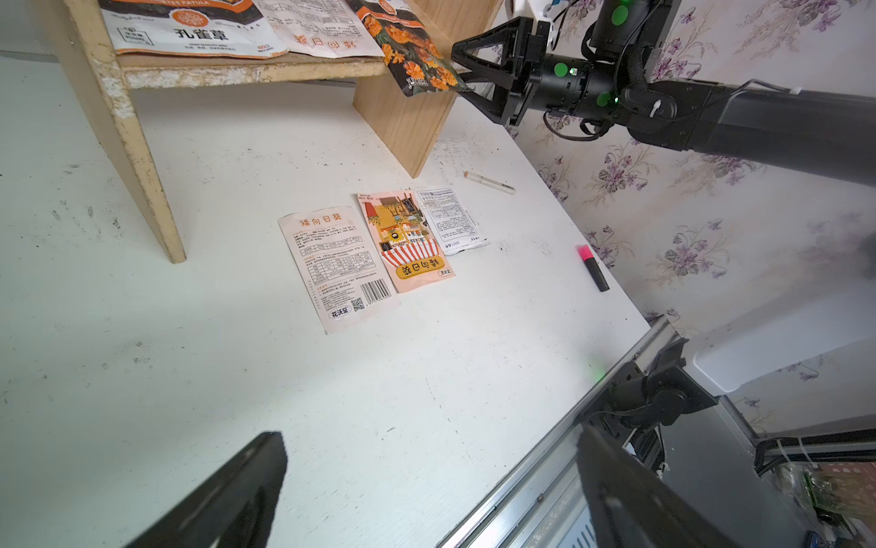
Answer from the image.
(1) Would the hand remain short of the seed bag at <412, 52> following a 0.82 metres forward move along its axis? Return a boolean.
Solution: false
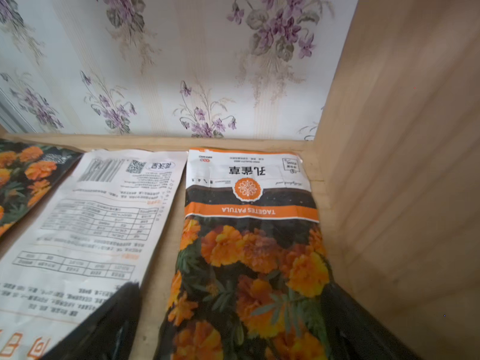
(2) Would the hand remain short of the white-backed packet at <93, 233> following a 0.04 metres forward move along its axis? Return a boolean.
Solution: true
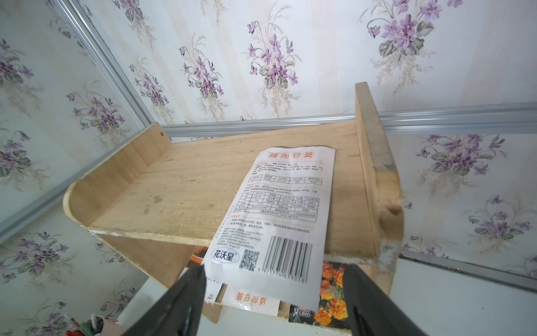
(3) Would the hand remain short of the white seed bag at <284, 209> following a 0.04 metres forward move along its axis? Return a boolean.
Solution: true
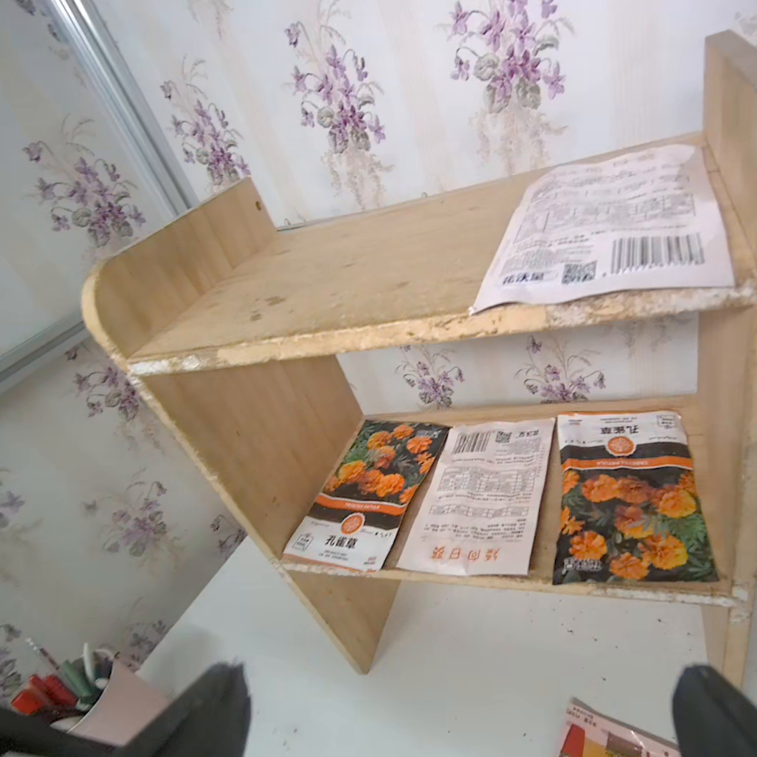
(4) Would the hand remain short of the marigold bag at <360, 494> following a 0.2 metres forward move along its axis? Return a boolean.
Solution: true
